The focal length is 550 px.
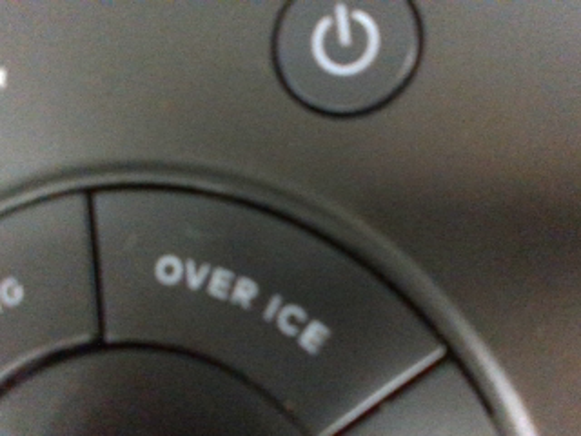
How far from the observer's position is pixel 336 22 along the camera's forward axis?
0.046 m

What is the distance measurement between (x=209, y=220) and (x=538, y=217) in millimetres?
26

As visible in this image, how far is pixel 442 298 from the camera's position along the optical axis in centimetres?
4.3

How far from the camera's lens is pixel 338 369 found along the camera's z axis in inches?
1.73

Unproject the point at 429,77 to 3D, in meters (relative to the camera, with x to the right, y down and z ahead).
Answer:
(0.010, -0.011, 0.045)

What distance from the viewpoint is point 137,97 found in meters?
0.049

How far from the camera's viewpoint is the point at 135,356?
0.047m

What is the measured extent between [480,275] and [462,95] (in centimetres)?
1.4

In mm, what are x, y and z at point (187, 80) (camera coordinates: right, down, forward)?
(-10, -12, 48)

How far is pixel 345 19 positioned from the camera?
0.046 metres

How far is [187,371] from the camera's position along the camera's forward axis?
0.046 m

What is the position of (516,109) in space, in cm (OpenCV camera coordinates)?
(1.7, -0.8, 4.3)

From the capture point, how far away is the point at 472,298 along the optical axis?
0.043 metres

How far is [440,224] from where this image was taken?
4.4 cm

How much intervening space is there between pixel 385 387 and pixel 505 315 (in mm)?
11

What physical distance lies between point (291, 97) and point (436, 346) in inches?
0.91

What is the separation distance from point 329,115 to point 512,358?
24mm

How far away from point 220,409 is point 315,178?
0.020 m
